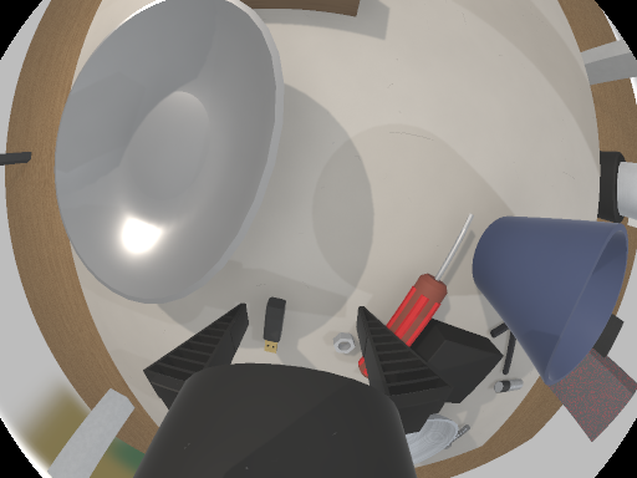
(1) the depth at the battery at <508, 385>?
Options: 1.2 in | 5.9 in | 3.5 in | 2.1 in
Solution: 5.9 in
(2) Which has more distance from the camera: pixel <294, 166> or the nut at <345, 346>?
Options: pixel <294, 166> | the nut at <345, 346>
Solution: the nut at <345, 346>
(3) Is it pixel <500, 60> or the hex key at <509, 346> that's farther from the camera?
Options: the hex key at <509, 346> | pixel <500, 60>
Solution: the hex key at <509, 346>
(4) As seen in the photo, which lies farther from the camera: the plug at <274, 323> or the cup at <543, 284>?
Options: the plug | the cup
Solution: the plug
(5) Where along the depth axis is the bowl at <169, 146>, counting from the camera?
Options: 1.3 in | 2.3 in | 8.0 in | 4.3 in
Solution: 4.3 in
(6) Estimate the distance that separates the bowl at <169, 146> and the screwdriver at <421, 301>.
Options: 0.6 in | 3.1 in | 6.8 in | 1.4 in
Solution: 6.8 in
